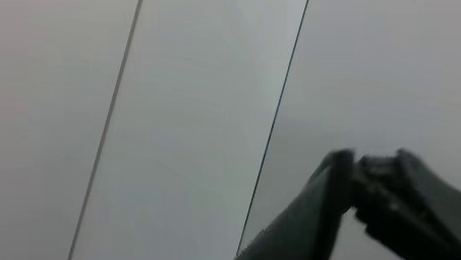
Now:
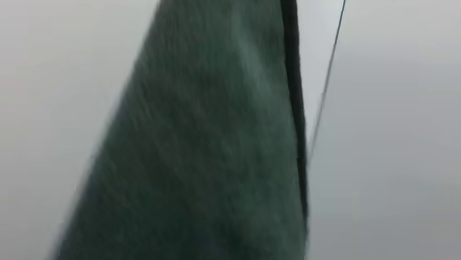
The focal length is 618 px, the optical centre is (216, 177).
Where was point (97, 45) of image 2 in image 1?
[52, 138]
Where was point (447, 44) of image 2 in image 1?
[374, 129]
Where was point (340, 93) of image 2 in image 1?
[276, 165]
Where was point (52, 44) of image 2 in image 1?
[10, 140]
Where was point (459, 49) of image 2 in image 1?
[384, 135]
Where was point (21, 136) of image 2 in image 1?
out of view
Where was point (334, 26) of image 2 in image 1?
[273, 102]
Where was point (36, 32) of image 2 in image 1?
out of view
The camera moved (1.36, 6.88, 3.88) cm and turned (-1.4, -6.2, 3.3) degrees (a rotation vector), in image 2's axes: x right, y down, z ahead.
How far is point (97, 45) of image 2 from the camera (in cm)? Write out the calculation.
Same point in image 1: (52, 138)
Lens distortion: small
Without the rotation = (52, 138) rotated by (1.4, 6.2, -3.3) degrees = (119, 131)
Parallax in y = 131 - 45 = 86 px
Pixels from centre = 131 - 177 = -46 px
Depth = (focal length × move down - pixels from centre × move ahead) / parallax = (618 × 6.88 - (-46) × 3.88) / 86 = (4251.84 - (-178.48)) / 86 = 4430.32 / 86 = 51.5 cm
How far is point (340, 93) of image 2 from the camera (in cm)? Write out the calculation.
Same point in image 1: (276, 165)
Lens distortion: small
Without the rotation = (276, 165) rotated by (1.4, 6.2, -3.3) degrees = (343, 144)
Parallax in y = 144 - 93 = 51 px
Pixels from centre = 144 - 177 = -33 px
Depth = (focal length × move down - pixels from centre × move ahead) / parallax = (618 × 6.88 - (-33) × 3.88) / 51 = (4251.84 - (-128.04)) / 51 = 4379.88 / 51 = 85.9 cm
